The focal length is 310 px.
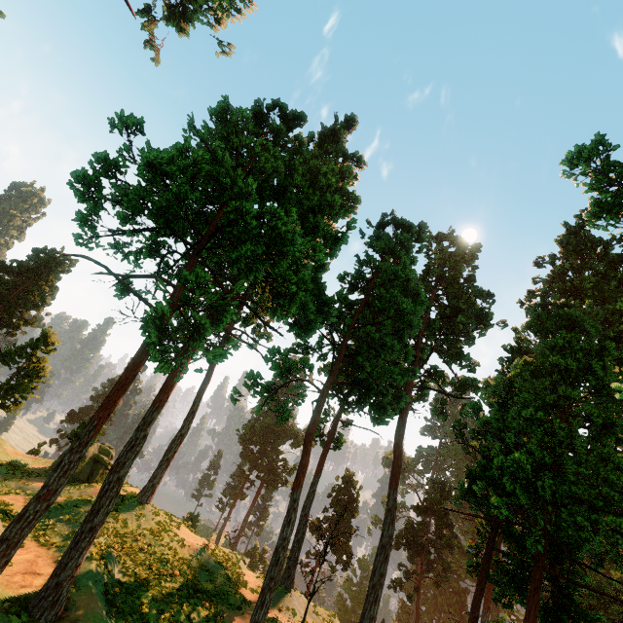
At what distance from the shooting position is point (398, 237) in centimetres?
2523

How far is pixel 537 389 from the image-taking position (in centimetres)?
1633

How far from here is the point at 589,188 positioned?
9.62 meters

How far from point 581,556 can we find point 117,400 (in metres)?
21.9

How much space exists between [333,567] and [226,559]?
30953mm

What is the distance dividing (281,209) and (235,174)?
3.32 metres

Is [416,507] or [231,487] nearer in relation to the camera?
[416,507]

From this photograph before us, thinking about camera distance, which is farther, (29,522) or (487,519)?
(487,519)

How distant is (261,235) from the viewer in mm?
16953

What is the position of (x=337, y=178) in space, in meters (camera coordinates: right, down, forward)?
(1.77, -9.12, 21.39)

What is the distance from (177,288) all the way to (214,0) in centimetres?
2188

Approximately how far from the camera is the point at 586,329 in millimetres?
16062

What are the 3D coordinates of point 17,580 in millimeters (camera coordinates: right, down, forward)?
(-11344, 10369, 12000)

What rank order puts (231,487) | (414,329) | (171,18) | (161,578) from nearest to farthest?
(161,578) → (414,329) → (171,18) → (231,487)

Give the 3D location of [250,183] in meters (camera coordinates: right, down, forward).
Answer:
(-2.15, -4.52, 11.01)

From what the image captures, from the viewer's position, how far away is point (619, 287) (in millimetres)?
27203

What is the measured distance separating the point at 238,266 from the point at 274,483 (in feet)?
187

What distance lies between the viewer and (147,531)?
19297 mm

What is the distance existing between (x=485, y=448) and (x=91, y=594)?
22.6 metres

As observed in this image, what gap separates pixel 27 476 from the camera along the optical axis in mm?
25516

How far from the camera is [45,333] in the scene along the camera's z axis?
3234 cm

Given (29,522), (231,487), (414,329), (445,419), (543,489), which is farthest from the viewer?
(231,487)

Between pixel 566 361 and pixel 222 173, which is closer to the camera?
pixel 222 173
